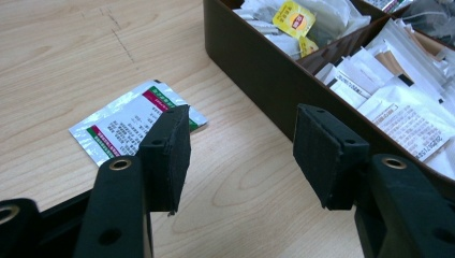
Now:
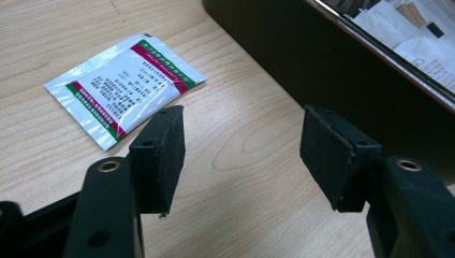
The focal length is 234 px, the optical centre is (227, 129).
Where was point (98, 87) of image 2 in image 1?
[113, 131]
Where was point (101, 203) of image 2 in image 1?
on the gripper
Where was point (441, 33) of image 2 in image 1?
[411, 83]
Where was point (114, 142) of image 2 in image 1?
hidden
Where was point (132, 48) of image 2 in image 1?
[143, 95]
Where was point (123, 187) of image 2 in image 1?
on the gripper
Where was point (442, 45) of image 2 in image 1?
[413, 93]
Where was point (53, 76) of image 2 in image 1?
[76, 121]
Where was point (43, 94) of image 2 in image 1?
[67, 137]
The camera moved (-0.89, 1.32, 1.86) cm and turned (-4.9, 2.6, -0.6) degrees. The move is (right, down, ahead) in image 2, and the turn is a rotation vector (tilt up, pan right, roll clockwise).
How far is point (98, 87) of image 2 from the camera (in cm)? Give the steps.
Same point in image 1: (113, 131)
Lens distortion: small
Without the rotation = (113, 131) rotated by (4.9, -2.6, 0.6) degrees = (99, 109)
Shift in y = 109 - 87 = 22 px
Pixels from centre = 109 - 129 = -20 px
Depth = (focal length * move down - pixels from centre * move ahead) / shift = (234 * 1.32 - (-20) * 1.86) / 22 = (308.88 - (-37.2)) / 22 = 346.08 / 22 = 15.7 cm
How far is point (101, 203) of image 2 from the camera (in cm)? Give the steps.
Same point in image 1: it moves with the camera, so can't triangulate
Estimated depth ~ 5.7 cm
